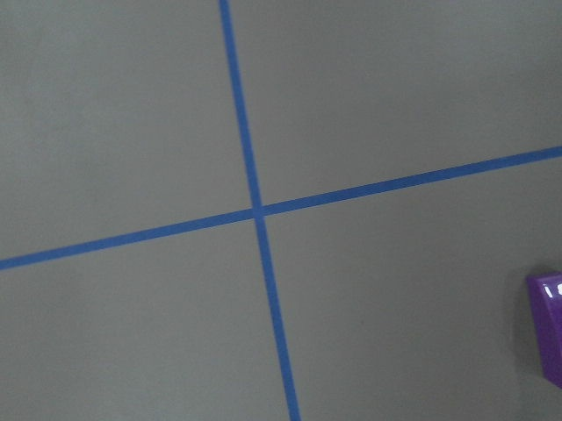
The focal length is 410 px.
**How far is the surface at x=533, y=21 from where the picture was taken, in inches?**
~15.2 in

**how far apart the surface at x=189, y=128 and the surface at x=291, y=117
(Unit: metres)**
~0.103 m

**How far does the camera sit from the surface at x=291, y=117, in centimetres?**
~39.9 cm

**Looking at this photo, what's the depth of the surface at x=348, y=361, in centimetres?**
~38.4 cm

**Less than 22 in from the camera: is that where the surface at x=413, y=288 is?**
yes

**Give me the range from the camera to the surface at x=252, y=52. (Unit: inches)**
~15.9 in

